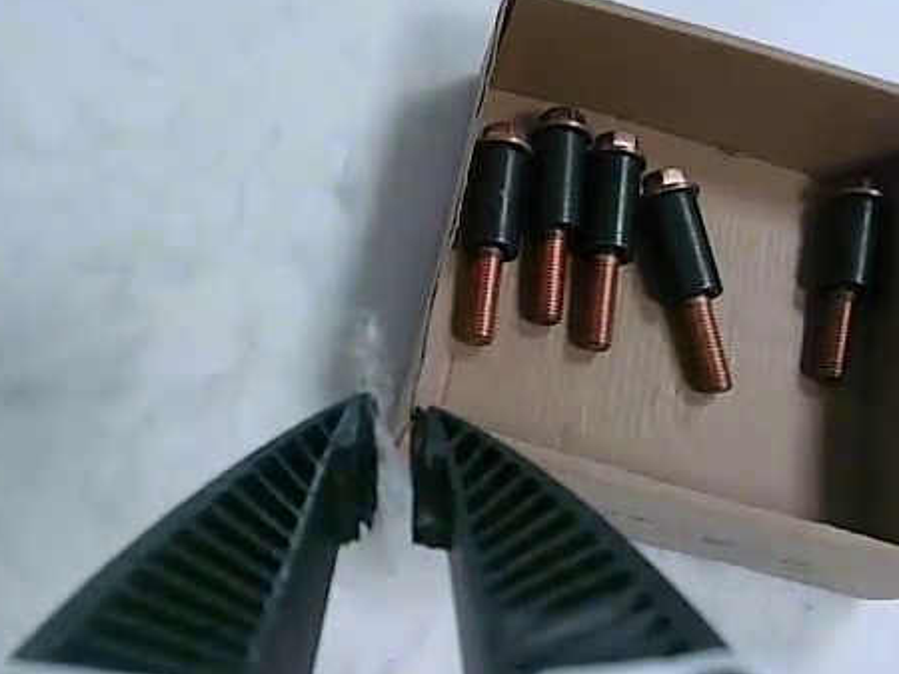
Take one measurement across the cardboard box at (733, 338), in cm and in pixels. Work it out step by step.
True size ≈ 15.8 cm
Edge pixels: (680, 549), (804, 58)
Apparent size = √((804 − 680)² + (549 − 58)²) = 506 px
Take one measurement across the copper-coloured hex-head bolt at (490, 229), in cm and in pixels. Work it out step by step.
True size ≈ 7.5 cm
Edge pixels: (477, 345), (504, 122)
Apparent size = √((504 − 477)² + (345 − 122)²) = 225 px
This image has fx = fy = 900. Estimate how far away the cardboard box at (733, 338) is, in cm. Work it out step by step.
Depth = focal length × true size ÷ apparent size = 900 × 15.8 ÷ 506 = 28.1 cm
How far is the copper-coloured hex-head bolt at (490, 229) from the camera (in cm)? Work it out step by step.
Depth = focal length × true size ÷ apparent size = 900 × 7.5 ÷ 225 = 30.0 cm
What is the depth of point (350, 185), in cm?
30.2
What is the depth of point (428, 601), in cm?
25.2
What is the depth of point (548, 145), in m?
0.299
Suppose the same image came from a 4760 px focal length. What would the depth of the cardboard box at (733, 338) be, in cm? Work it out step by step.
Depth = focal length × true size ÷ apparent size = 4760 × 15.8 ÷ 506 = 148.6 cm
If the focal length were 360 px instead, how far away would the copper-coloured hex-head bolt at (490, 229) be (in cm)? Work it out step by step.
Depth = focal length × true size ÷ apparent size = 360 × 7.5 ÷ 225 = 12.0 cm
